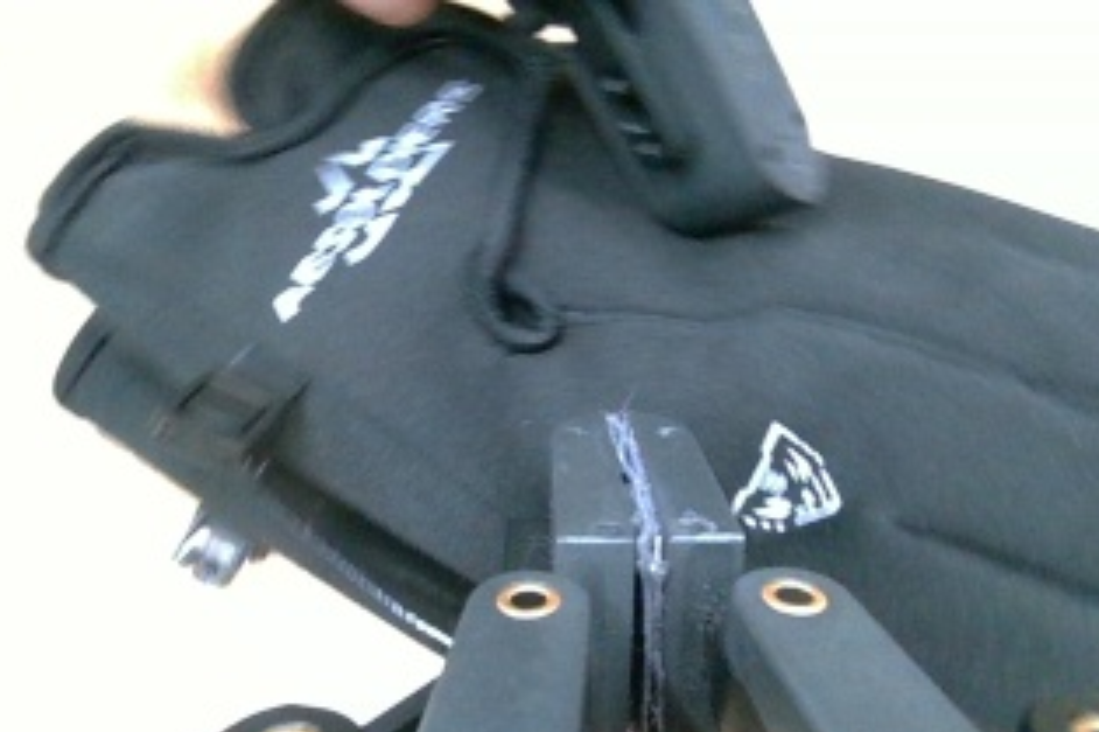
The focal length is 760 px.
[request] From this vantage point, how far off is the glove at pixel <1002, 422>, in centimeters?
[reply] About 15 centimeters
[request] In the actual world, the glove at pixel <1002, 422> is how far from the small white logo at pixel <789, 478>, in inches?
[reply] About 2 inches
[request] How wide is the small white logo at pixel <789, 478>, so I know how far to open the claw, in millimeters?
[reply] About 18 millimeters
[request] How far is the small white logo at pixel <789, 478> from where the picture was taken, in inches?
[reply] About 6 inches
